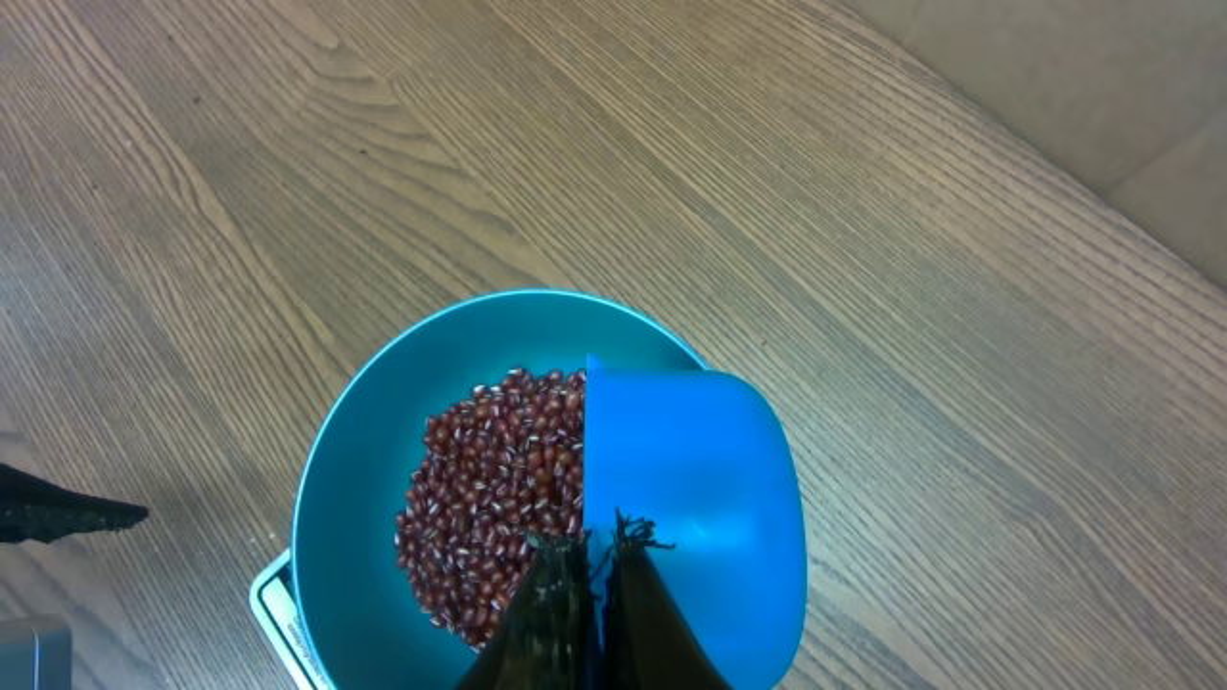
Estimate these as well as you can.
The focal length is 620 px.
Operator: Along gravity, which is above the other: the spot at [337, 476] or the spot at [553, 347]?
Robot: spot at [337, 476]
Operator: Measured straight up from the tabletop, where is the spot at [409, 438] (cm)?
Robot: 5.8
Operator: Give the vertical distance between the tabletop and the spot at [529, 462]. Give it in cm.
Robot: 5.5
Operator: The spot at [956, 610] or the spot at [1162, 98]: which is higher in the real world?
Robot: spot at [1162, 98]
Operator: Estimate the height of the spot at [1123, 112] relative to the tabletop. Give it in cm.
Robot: 4.4
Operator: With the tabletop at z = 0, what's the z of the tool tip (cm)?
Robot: 22.2
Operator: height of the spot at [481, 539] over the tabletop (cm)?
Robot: 5.4
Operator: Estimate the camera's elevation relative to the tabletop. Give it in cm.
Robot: 32.3
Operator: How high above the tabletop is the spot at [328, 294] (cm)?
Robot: 0.0
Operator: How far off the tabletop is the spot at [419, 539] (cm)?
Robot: 5.3
